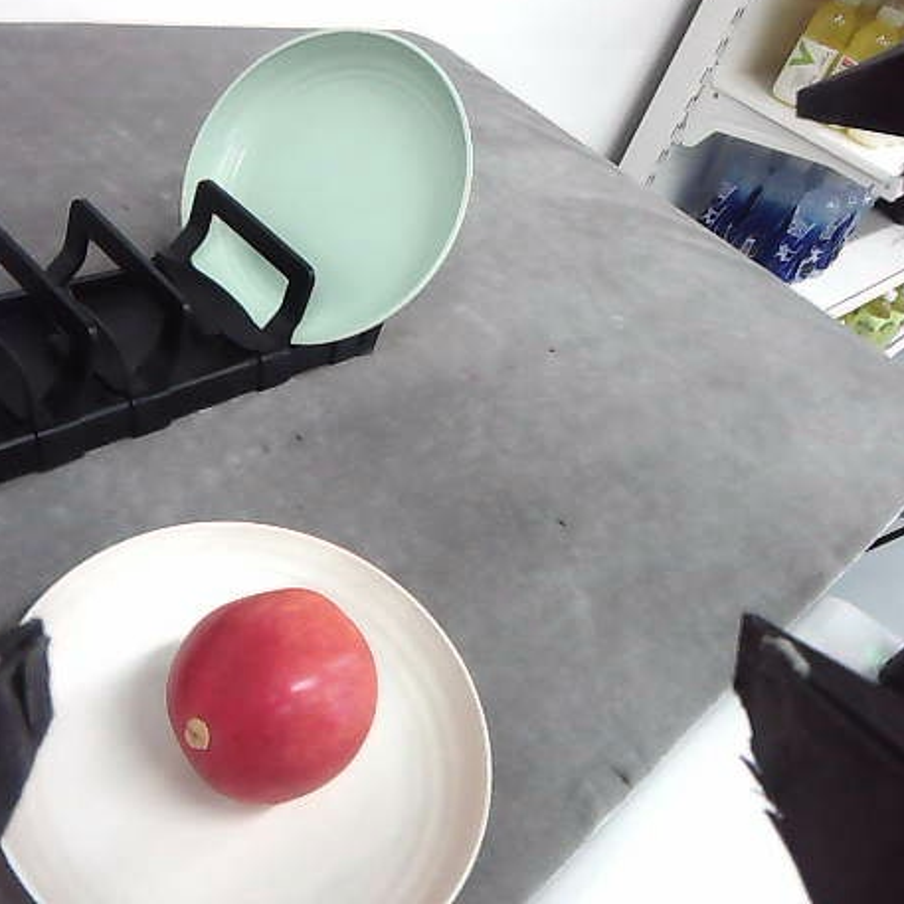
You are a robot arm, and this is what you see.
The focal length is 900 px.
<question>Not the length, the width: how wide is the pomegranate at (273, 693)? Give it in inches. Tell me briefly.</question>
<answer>The span of the pomegranate at (273, 693) from edge to edge is 3.0in.</answer>
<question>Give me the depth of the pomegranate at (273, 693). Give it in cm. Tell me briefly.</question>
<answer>The estimated depth of the pomegranate at (273, 693) from the camera is 31.5cm.</answer>
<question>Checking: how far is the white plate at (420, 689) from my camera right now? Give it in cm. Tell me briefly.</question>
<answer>In camera coordinates, the white plate at (420, 689) has a depth of 41.6cm.</answer>
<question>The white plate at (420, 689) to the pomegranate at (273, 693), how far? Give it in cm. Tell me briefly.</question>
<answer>Going straight from the white plate at (420, 689) to the pomegranate at (273, 693) covers 11.8cm.</answer>
